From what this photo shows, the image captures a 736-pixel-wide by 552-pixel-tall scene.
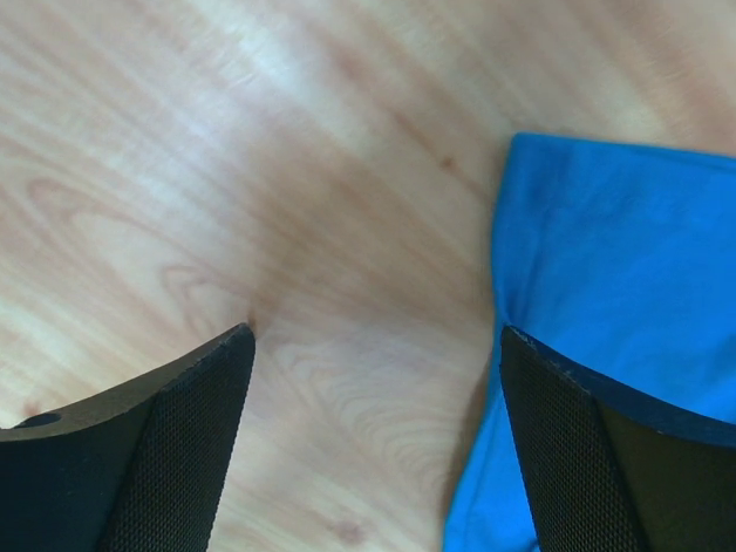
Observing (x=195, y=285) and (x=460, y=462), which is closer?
(x=195, y=285)

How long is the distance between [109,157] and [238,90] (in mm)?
42

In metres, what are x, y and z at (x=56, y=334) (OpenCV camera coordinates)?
(-0.103, 0.019, 0.151)

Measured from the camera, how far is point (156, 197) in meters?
0.133

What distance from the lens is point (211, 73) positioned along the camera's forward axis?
0.395 ft

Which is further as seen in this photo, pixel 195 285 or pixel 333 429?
pixel 333 429

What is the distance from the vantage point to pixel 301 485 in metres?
0.181

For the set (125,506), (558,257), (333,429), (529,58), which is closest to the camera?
(125,506)

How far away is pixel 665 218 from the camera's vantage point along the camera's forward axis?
137 mm

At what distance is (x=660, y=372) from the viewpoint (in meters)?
0.160

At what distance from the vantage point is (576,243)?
14.0cm

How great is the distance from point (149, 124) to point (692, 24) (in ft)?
0.481

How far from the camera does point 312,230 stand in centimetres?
13.8

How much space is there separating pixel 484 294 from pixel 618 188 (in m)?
0.051

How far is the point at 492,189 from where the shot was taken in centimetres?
13.4

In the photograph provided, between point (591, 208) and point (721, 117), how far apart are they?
0.138ft

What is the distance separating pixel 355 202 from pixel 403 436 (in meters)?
0.091

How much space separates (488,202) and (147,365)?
0.409ft

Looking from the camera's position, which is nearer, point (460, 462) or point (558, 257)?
point (558, 257)

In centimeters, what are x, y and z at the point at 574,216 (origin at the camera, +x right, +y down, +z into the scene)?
(6.2, -1.8, 13.6)

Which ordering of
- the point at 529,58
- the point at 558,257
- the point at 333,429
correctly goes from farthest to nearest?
the point at 333,429 > the point at 558,257 > the point at 529,58

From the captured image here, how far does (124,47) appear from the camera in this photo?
0.118m

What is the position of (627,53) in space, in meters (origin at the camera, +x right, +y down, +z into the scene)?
(0.069, -0.059, 0.119)
